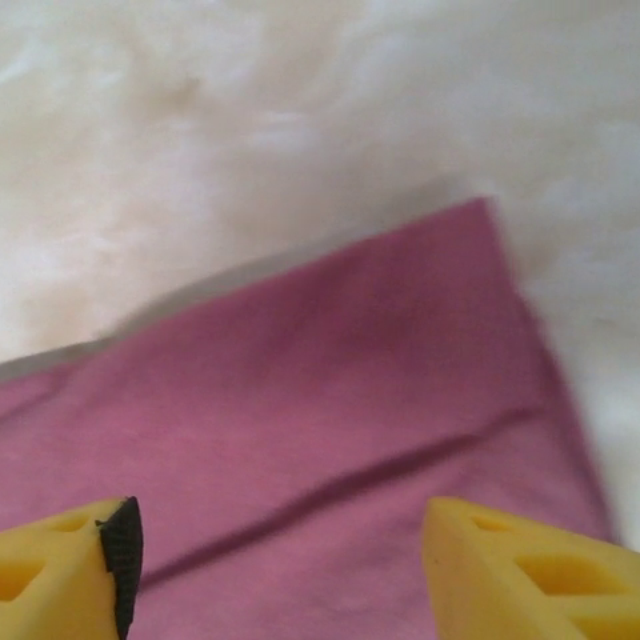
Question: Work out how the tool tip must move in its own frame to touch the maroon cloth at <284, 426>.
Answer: Right: 0.002m, down: 0.025m, forward: 0.062m.

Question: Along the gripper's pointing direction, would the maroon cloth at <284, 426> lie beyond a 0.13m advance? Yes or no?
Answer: No.

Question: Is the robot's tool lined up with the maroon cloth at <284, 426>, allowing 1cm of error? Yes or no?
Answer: No.

